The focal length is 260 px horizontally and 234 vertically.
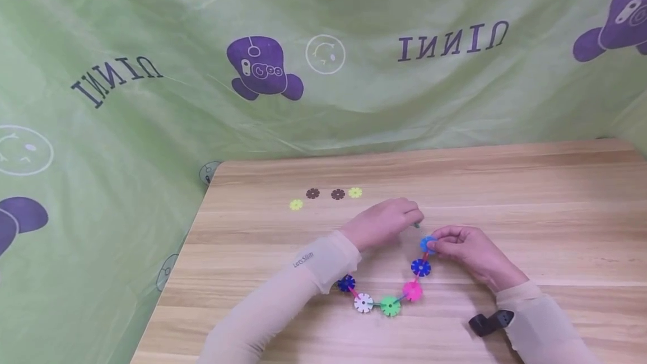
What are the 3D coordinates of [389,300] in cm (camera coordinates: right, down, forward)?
(11.1, 22.2, 43.1)

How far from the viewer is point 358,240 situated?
40.1 centimetres

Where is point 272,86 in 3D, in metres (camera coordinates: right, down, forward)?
(-0.098, -0.205, 0.512)

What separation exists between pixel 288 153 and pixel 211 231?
0.281 metres

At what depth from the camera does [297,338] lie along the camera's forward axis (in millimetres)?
439

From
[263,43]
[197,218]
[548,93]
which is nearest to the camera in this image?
[263,43]

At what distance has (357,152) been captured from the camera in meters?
0.687

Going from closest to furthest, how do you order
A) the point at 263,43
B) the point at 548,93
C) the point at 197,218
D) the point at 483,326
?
the point at 483,326 < the point at 263,43 < the point at 548,93 < the point at 197,218

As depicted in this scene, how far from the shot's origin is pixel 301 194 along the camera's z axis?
635mm

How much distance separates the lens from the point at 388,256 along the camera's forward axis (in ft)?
1.646

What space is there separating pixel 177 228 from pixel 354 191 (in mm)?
423

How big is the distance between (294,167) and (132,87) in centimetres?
37.8

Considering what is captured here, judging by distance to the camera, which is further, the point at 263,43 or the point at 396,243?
the point at 396,243

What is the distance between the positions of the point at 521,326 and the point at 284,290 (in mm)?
315

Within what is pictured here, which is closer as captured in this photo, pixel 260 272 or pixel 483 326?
pixel 483 326

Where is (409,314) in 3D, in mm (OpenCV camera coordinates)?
(145, 248, 430)

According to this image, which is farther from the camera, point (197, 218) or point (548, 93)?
point (197, 218)

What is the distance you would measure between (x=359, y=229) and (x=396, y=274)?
0.151 metres

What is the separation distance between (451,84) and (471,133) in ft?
0.534

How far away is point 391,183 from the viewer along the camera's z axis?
60.8 centimetres

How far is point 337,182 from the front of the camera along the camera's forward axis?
64.2 centimetres

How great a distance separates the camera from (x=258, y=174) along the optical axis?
2.302ft

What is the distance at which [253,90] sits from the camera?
52.5cm
